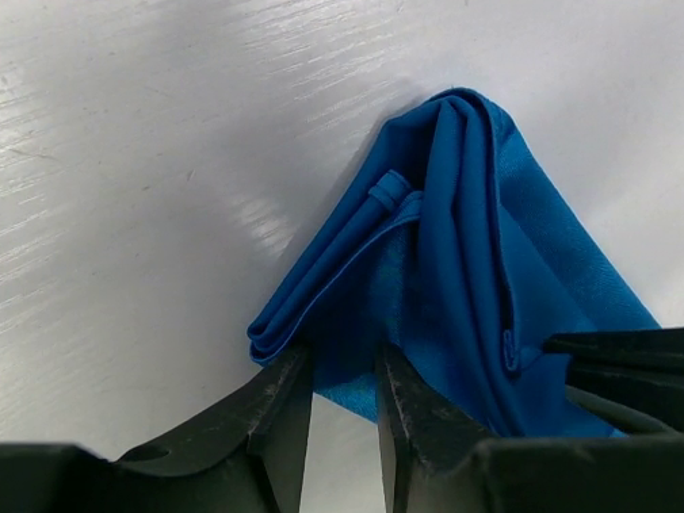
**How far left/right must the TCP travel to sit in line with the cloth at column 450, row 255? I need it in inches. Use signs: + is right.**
1.1

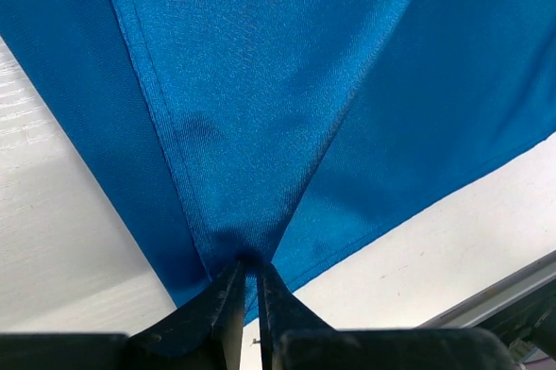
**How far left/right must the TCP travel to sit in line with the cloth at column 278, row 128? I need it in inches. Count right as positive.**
0.4

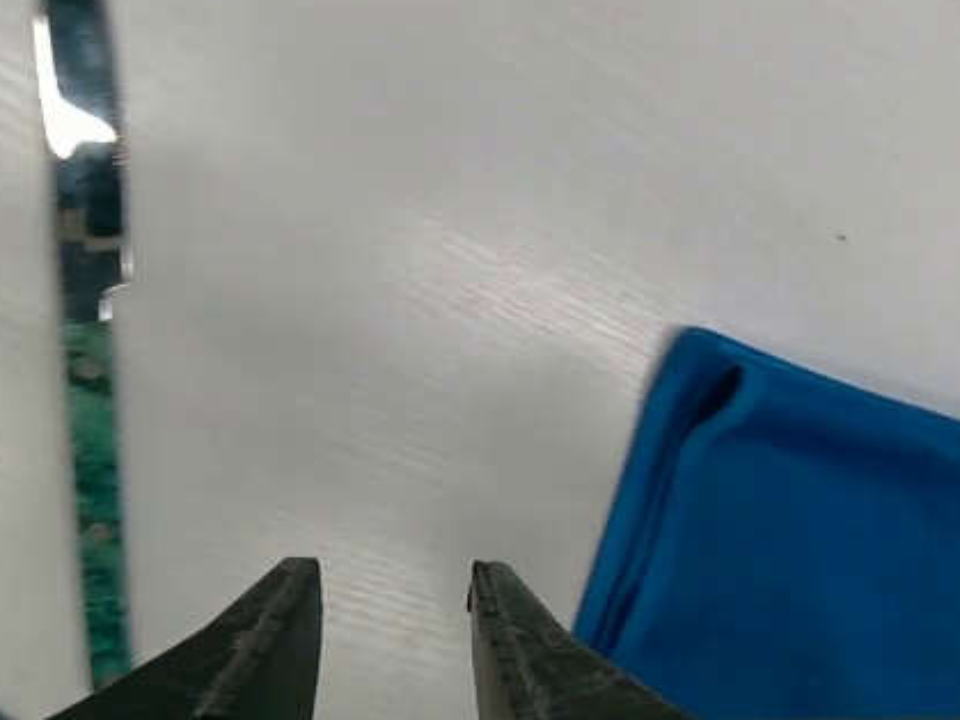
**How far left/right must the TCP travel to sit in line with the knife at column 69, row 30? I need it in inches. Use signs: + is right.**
-3.2

